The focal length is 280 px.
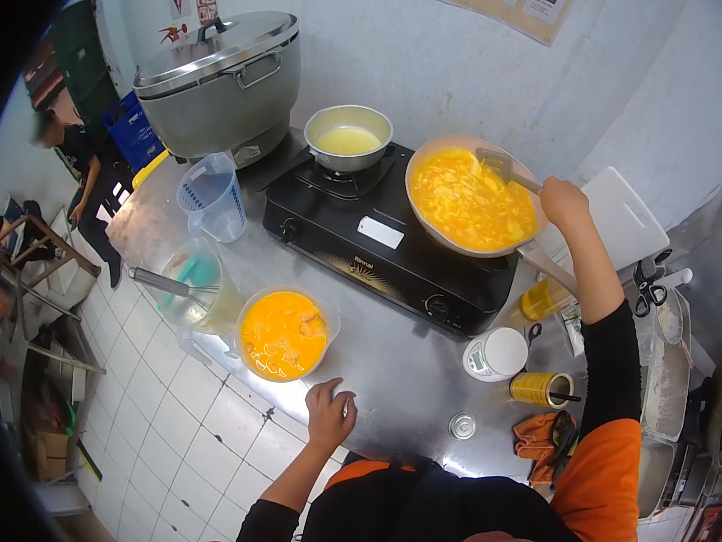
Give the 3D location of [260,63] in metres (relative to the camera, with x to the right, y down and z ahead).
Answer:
(-0.223, -0.417, 0.421)

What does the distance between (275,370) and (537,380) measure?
480 mm

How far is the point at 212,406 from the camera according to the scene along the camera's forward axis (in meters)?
1.229

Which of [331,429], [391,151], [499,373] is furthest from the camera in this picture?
[391,151]

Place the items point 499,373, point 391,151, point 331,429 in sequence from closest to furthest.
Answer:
point 331,429 < point 499,373 < point 391,151

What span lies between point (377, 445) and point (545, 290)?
1.685 ft

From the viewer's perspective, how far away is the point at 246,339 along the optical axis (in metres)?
0.404

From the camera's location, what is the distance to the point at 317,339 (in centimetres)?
41.3

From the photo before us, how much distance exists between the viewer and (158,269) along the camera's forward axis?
59.2 centimetres

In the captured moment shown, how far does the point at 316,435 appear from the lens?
440 millimetres

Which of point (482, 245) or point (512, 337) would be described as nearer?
point (482, 245)

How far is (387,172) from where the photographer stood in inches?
24.78

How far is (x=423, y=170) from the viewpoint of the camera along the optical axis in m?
0.531

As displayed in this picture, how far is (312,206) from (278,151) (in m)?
0.319

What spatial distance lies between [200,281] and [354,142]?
1.598 ft

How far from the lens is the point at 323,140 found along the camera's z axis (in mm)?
599

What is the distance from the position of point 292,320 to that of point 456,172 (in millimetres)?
437

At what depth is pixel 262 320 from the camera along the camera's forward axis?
0.417 metres

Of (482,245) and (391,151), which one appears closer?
(482,245)

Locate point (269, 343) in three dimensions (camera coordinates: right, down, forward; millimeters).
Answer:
(-142, 110, 401)

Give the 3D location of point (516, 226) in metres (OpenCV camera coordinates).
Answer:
(0.301, -0.089, 0.475)

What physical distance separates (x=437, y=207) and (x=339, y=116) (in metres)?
0.336

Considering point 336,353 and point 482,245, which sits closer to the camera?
point 482,245
